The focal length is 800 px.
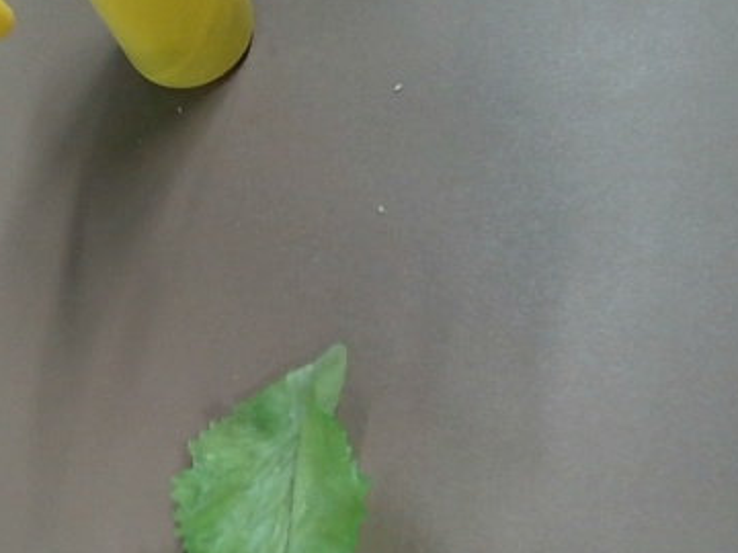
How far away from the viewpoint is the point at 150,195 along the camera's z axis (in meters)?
0.269

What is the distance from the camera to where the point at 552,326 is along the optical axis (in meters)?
0.245

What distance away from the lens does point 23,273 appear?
0.265 m

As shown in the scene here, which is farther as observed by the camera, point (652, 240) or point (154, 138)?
point (154, 138)

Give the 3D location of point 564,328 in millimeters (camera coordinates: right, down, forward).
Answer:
(57, 16, 245)

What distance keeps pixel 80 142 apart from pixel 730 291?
0.710 feet

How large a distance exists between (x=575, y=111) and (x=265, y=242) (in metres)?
0.107

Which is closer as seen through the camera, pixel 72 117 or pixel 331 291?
pixel 331 291

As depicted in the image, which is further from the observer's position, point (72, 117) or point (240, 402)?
point (72, 117)

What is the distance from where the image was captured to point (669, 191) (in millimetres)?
253

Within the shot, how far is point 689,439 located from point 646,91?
108 mm

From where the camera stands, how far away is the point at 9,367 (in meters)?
0.256

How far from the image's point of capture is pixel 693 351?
9.45 inches

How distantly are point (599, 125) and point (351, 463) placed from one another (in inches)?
5.17

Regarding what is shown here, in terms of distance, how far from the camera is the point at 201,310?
256 mm

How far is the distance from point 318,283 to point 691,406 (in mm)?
114

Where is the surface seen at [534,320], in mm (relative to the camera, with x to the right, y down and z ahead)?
(48, 13, 246)

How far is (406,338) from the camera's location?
9.75 inches

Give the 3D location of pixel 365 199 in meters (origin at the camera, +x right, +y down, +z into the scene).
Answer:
(-0.002, -0.025, 0.261)

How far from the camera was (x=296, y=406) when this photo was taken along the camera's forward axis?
240mm

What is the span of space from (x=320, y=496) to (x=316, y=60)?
0.148 metres
